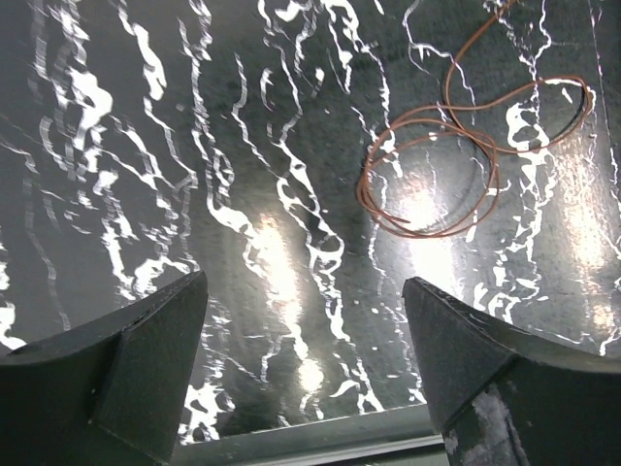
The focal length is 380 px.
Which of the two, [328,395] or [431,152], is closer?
[431,152]

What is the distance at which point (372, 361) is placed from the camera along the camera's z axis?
0.954 ft

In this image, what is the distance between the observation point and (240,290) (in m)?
0.29

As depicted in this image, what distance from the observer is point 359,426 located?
30.3 centimetres

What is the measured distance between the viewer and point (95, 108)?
11.24 inches

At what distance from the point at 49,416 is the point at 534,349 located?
0.09 meters

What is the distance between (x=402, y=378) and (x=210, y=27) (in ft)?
0.97

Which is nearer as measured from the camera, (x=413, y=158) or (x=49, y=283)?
(x=413, y=158)

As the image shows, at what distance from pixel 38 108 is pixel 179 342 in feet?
0.91

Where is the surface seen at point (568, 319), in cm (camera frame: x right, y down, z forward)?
(18.6, 6.0, 27.2)

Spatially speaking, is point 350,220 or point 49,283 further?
point 49,283

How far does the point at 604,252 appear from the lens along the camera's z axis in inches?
10.35

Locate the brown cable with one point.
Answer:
[456,165]

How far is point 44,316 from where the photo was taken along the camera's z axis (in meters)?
0.31

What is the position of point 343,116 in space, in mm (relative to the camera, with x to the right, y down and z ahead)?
(23, -85, 268)

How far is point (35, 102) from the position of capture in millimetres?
290

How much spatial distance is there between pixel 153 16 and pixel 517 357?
312 millimetres

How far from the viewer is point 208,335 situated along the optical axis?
0.988 feet
